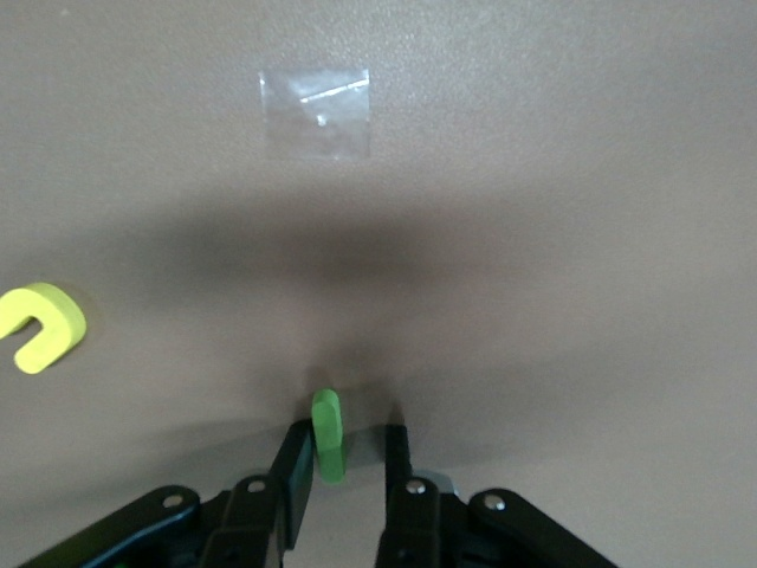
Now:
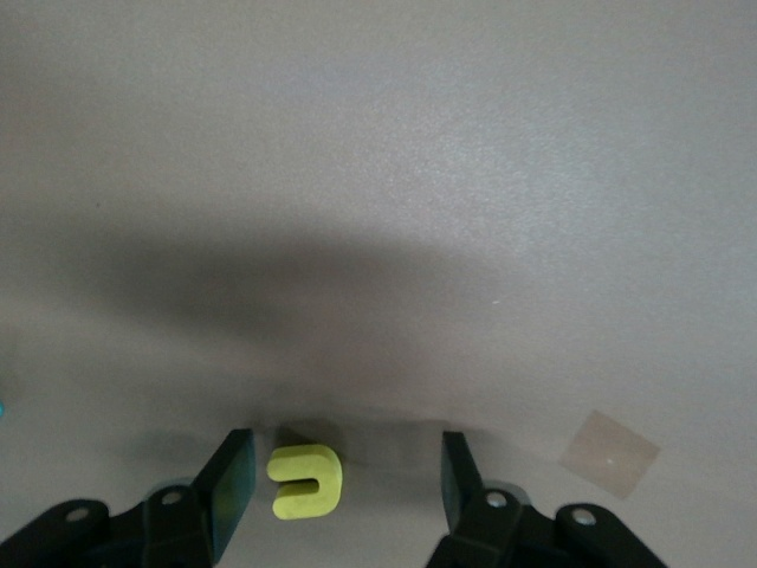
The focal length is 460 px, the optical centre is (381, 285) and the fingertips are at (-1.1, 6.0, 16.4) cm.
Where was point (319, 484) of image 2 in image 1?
[43, 324]
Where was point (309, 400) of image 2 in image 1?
out of view
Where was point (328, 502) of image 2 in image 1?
[56, 344]
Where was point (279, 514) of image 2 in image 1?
[25, 364]
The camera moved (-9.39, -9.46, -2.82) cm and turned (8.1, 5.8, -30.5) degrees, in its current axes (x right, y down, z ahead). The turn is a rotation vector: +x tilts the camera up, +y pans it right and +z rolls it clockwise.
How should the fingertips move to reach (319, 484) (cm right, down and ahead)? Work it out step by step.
In image 1: (43, 324)
Lens distortion: small
Corrected for the turn = (43, 324) rotated by (-8.1, -5.8, 30.5) degrees = (-18, 188)
Disparity in x = -18 − 319 = -337 px
Pixels from centre = -18 − 381 = -399 px
Depth = (focal length × move right − pixels from centre × move ahead) / disparity = (460 × (-9.39) − (-399) × (-2.82)) / (-337) = (-4319.4 − 1125.18) / (-337) = -5444.58 / (-337) = 16.2 cm
Right of the camera = (x − centre x) × depth / focal length = (319 − 381) × 16.2 / 460 = -2.2 cm
Down from the camera = (y − centre y) × depth / focal length = (484 − 285) × 16.2 / 460 = 7.0 cm
From the fingertips = (right, down, depth) − fingertips = (-2.2, 7.0, 16.2) − (-1.1, 6.0, 16.4) = (-1.1, 1.0, -0.2) cm
Is that point where the fingertips would close? maybe
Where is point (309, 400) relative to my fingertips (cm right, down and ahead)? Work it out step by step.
In image 1: out of view, so can't triangulate
Depth ≈ 16.1 cm
Right of the camera = (x − centre x) × depth / focal length = (309 − 381) × 16.1 / 460 = -2.5 cm
Down from the camera = (y − centre y) × depth / focal length = (400 − 285) × 16.1 / 460 = 4.0 cm
From the fingertips = (right, down, depth) − fingertips = (-2.5, 4.0, 16.1) − (-1.1, 6.0, 16.4) = (-1.4, -2.0, -0.3) cm
Is that point where the fingertips would close? no
